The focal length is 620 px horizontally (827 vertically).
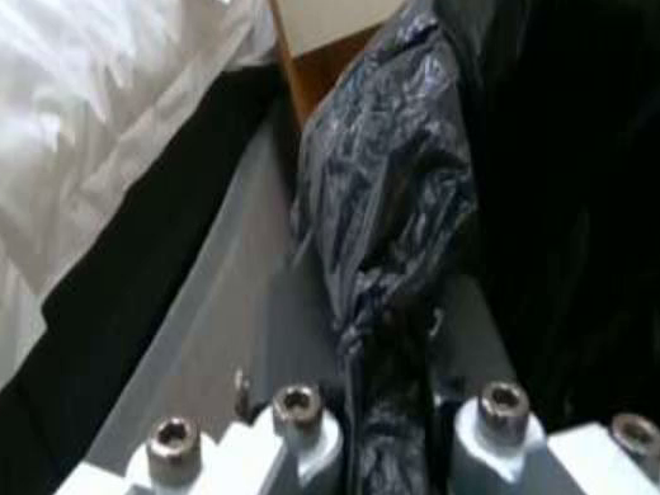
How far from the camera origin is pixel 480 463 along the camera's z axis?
9.3 cm

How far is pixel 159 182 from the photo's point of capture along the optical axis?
2.386ft

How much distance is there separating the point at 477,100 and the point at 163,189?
0.635 meters

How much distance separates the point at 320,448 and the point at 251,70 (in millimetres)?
1063

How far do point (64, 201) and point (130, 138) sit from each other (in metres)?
0.130

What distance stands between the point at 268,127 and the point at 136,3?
0.485 m

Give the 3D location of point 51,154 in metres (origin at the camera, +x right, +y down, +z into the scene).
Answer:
(-0.213, -0.053, 0.461)

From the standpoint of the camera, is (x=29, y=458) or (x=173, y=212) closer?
(x=29, y=458)

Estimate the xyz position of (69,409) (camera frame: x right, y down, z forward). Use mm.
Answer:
(-223, 103, 512)

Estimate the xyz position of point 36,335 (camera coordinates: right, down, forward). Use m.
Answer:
(-0.205, 0.046, 0.418)

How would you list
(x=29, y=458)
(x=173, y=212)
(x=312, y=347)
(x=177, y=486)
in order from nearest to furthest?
(x=177, y=486)
(x=312, y=347)
(x=29, y=458)
(x=173, y=212)

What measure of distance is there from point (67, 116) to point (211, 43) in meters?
0.361

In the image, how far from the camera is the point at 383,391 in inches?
4.19

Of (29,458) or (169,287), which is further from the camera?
(169,287)

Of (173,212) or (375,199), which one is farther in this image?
(173,212)

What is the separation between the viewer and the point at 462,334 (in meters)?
0.110

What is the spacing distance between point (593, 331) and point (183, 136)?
0.676 metres

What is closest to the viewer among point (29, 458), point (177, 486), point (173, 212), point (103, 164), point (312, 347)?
point (177, 486)

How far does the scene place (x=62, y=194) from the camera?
47.9 cm

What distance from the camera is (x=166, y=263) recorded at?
0.708 meters

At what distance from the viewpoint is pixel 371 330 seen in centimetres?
10.7

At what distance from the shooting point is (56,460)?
48.7 centimetres

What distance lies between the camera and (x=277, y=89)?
1.210m
